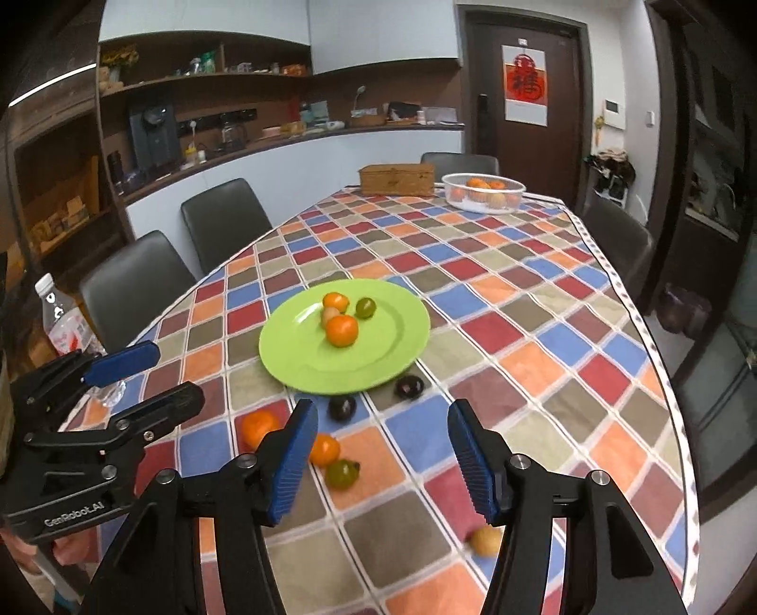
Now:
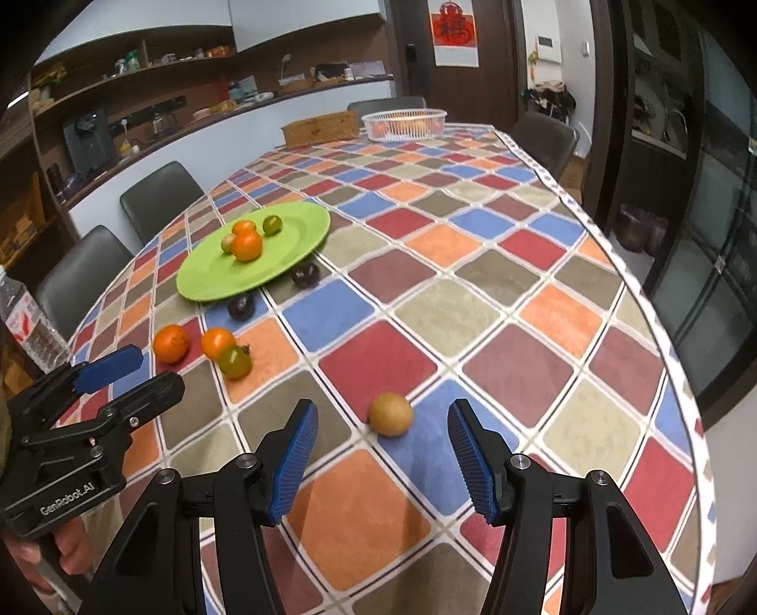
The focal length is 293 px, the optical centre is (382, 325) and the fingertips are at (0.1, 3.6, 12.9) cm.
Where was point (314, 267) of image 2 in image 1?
[420, 381]
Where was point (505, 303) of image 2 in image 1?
[579, 440]
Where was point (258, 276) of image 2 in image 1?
[358, 376]
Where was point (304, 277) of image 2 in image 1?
[410, 391]
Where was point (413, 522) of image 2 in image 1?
out of view
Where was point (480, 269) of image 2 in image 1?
[563, 403]
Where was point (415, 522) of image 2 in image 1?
out of view
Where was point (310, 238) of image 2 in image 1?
[411, 342]
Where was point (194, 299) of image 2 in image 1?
[283, 381]
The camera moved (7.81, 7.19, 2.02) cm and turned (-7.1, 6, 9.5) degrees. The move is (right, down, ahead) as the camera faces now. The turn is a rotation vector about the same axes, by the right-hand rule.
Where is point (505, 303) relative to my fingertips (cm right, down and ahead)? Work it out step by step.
Match in image 1: (579, 440)
Lens distortion: too large to triangulate
Depth by eye ~ 23.4 cm
Right of the camera ~ 10.5 cm
Down from the camera ~ -1.9 cm
From the fingertips = (right, down, depth) - fingertips = (10.5, -1.9, 23.4) - (0.1, 3.6, 12.9) = (10.4, -5.5, 10.5) cm
Would closing now pinch that exact spot? no
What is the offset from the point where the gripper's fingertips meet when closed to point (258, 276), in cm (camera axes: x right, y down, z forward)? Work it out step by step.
Match in image 1: (358, 376)
Lens distortion: too large to triangulate
Depth by eye ~ 28.2 cm
Right of the camera ~ -12.9 cm
Down from the camera ~ -5.1 cm
From the fingertips = (right, down, depth) - fingertips = (-12.9, -5.1, 28.2) - (0.1, 3.6, 12.9) = (-13.0, -8.7, 15.3) cm
Would closing now pinch that exact spot? no
